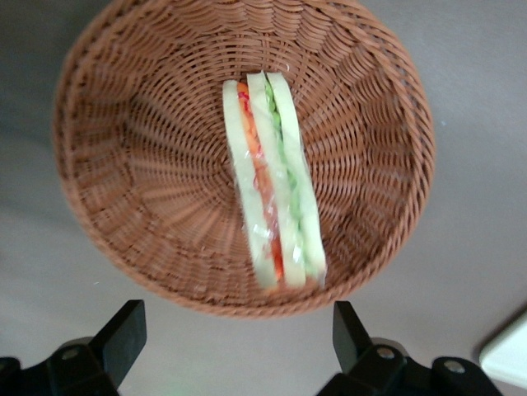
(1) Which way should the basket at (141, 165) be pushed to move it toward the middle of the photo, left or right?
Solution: Right.
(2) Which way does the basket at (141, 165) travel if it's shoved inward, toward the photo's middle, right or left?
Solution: Right.
